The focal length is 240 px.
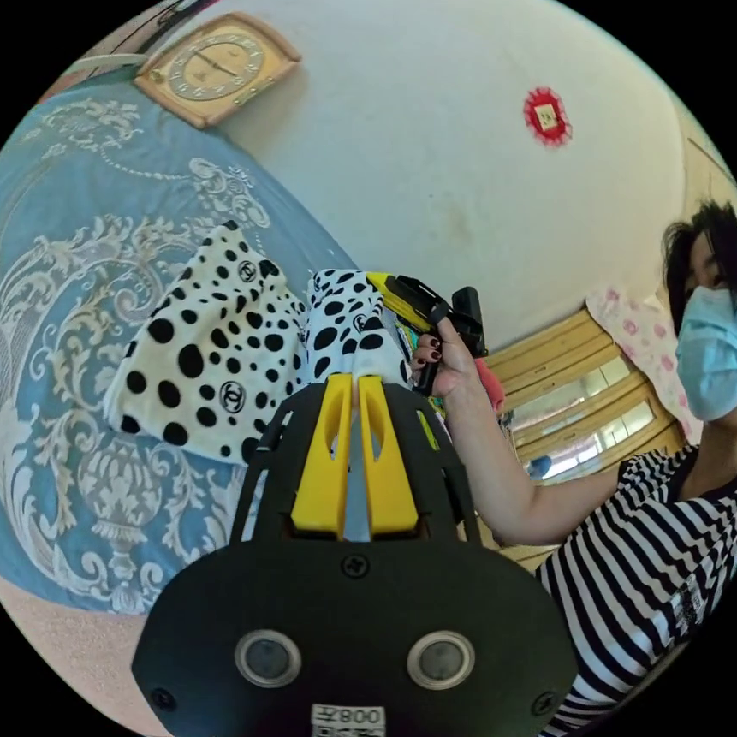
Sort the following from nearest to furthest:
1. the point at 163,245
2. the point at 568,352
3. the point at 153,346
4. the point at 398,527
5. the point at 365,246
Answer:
1. the point at 398,527
2. the point at 153,346
3. the point at 163,245
4. the point at 365,246
5. the point at 568,352

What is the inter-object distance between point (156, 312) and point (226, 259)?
17.5 cm

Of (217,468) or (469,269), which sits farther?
(469,269)

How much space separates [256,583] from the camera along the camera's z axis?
0.037 m

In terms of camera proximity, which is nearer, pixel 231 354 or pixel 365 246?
pixel 231 354

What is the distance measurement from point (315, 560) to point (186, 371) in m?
0.277

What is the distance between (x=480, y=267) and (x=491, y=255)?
0.348ft

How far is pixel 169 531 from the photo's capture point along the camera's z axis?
0.142 m

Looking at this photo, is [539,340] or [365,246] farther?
[539,340]

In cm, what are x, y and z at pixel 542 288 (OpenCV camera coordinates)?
(137.3, -65.0, 156.1)

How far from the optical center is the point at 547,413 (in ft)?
5.680

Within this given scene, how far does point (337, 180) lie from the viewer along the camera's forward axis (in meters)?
0.838

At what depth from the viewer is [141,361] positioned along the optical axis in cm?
17.9

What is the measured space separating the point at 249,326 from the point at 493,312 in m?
1.846

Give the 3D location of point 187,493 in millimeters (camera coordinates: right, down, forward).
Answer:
(-186, 127, 181)

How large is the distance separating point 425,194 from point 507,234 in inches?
23.19

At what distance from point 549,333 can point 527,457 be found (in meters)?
1.174

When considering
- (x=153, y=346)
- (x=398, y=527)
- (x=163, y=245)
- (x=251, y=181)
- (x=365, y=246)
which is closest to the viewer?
(x=398, y=527)

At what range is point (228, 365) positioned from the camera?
0.297m

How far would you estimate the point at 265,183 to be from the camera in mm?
667

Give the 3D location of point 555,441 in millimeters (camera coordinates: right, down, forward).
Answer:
(1563, 571, 1587)

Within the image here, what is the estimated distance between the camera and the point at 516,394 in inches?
74.02

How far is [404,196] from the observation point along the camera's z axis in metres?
0.951
